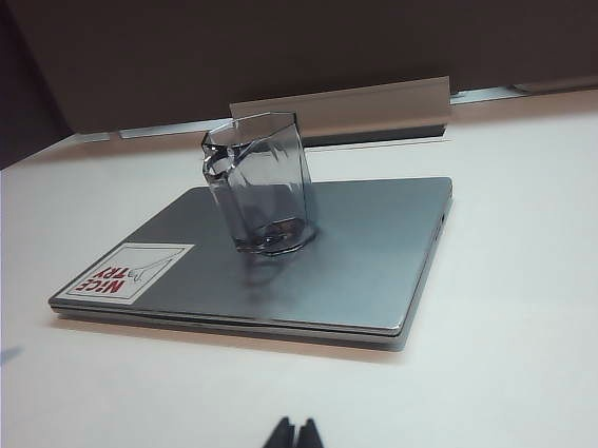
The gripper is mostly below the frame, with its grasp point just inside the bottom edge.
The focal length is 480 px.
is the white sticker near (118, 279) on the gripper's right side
nope
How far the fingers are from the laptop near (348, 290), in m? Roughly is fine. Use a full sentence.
The straight-line distance between the gripper tips and the laptop near (348, 290) is 0.25 m.
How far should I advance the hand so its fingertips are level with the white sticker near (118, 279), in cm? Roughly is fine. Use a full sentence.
Ignoring sideways offset, the white sticker near (118, 279) is ahead of the fingertips along the tool axis by 29 cm.
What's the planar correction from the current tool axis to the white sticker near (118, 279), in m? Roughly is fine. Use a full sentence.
In gripper coordinates, pointing the fingers straight at the white sticker near (118, 279) calls for a shift of 0.20 m to the left and 0.17 m down.
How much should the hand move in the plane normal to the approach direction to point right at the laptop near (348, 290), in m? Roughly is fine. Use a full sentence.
To center the laptop near (348, 290) on the tool axis, the gripper moves 0.01 m to the right and 0.13 m down.
